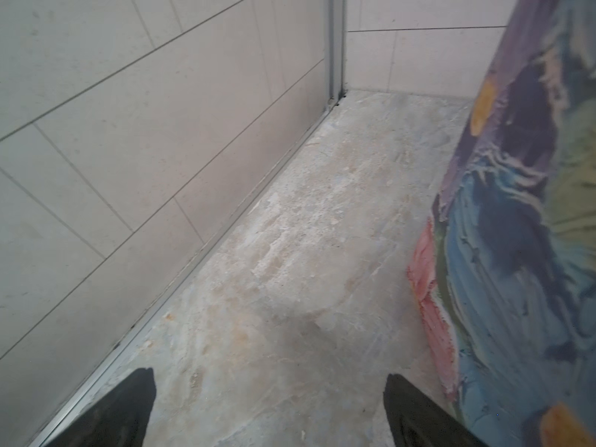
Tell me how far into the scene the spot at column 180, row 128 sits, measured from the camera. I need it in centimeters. 26.5 centimeters
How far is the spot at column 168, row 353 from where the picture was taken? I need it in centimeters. 21.5 centimeters
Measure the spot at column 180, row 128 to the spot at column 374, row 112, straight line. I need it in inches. 11.8 inches
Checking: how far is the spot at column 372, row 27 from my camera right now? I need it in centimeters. 44.5 centimeters
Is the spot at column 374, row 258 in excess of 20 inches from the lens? no
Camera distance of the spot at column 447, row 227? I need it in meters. 0.154 meters
